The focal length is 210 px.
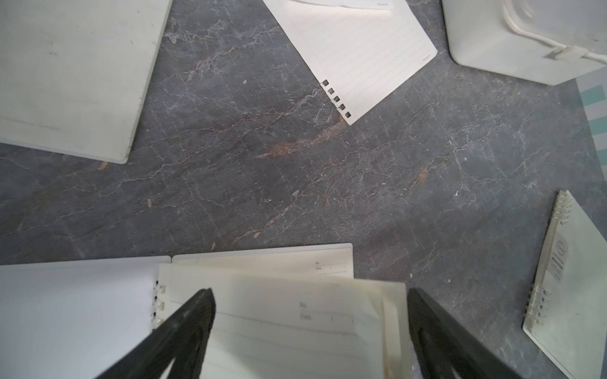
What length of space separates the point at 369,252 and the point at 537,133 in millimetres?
352

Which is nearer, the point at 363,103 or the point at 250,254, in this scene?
the point at 250,254

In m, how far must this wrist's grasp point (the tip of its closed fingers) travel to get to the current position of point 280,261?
0.088

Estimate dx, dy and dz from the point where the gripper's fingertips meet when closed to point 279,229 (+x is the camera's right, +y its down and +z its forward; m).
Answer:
(-0.023, -0.014, 0.088)

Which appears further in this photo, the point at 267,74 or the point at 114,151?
the point at 267,74

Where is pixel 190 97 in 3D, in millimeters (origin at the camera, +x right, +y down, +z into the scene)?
(-96, -67, 175)

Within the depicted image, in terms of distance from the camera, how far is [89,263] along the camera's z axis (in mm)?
140

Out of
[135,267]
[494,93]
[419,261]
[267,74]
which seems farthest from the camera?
[494,93]

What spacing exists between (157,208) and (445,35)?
1.286ft

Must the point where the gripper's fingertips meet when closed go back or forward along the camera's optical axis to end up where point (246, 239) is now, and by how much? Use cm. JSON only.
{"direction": "forward", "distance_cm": 7.8}

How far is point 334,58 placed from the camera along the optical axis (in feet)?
0.739

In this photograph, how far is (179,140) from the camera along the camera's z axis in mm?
168

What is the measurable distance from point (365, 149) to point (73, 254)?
9.58 inches

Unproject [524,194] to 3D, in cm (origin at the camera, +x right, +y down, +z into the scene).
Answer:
(30.7, 1.4, 29.8)

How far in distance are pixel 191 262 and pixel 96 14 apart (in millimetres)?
189

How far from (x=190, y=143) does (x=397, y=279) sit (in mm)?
225

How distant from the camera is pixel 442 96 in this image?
0.893 feet

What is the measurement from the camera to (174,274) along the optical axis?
0.146 meters

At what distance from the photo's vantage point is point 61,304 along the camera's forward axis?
0.436 feet

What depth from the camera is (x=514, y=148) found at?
0.306 meters

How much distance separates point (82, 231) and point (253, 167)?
120 mm

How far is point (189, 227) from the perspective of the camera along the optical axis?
16.2cm

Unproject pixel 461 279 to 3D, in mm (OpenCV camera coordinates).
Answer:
(175, 102, 239)

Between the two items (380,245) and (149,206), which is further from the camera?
(380,245)

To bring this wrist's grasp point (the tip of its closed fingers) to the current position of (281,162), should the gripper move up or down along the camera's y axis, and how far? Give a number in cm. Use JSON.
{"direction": "up", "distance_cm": 6.9}

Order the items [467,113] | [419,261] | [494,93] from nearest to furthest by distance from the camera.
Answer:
1. [419,261]
2. [467,113]
3. [494,93]

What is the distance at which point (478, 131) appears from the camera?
0.285 m
